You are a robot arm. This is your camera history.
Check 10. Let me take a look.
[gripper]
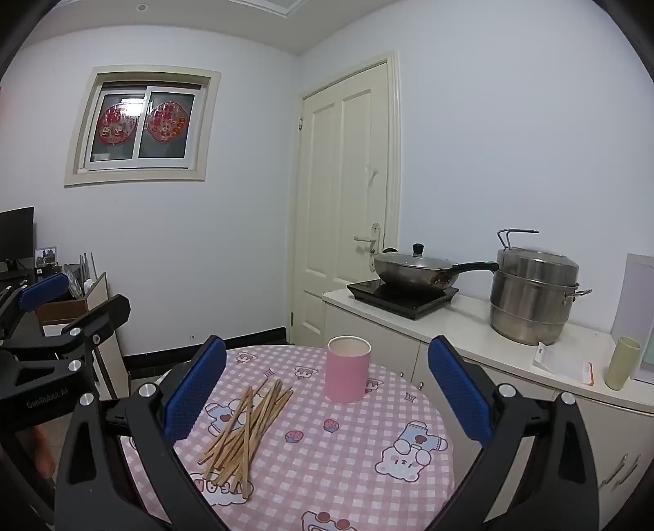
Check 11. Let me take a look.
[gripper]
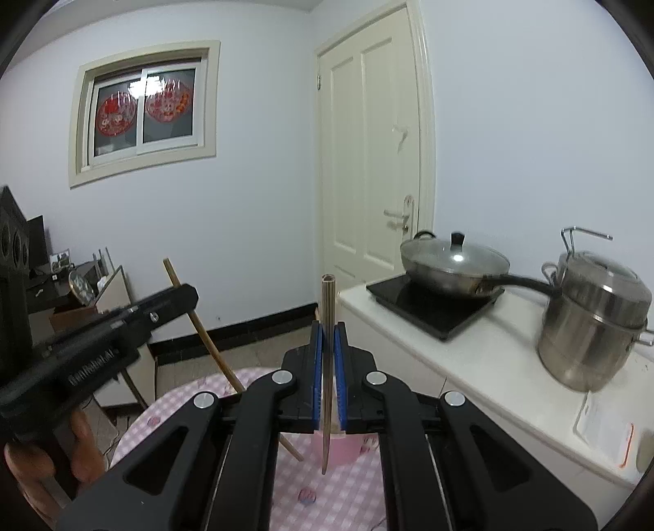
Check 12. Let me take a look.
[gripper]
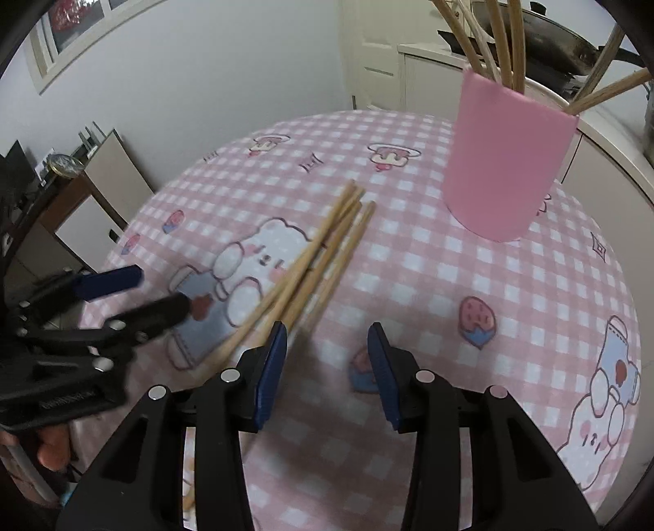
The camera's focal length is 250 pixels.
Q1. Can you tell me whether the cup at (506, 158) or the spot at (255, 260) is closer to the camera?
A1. cup at (506, 158)

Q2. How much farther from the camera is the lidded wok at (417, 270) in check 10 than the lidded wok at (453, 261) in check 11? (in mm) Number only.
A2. 109

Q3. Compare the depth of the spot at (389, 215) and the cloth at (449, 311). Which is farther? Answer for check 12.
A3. spot at (389, 215)

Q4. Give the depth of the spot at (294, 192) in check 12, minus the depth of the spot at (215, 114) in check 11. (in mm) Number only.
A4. -1047

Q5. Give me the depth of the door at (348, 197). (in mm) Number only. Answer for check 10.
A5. 1443

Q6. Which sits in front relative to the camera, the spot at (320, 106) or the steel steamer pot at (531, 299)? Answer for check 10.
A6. steel steamer pot at (531, 299)

